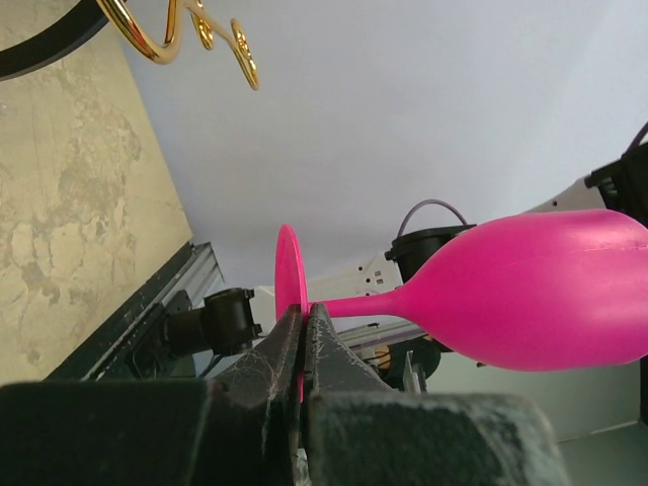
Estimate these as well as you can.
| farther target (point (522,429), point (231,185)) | point (231,185) |
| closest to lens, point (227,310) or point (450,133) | point (227,310) |
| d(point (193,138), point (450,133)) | 49.6 centimeters |
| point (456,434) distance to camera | 3.0 centimeters |
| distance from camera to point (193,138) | 76.0 centimeters |
